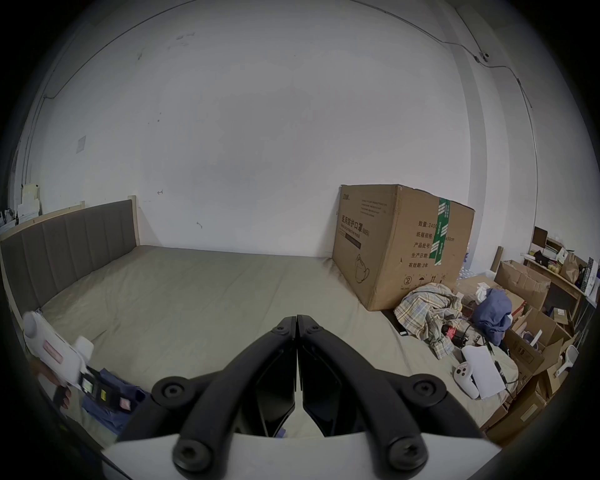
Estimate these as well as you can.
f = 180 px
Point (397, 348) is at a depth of 0.441 meters.
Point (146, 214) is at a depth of 0.976 meters.
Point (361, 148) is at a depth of 1.000 meters.
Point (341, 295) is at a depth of 0.747 meters.
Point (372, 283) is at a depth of 0.653 meters.
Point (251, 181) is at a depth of 1.011 meters.
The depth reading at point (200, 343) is 0.395 meters.
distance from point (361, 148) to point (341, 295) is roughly 0.898 meters
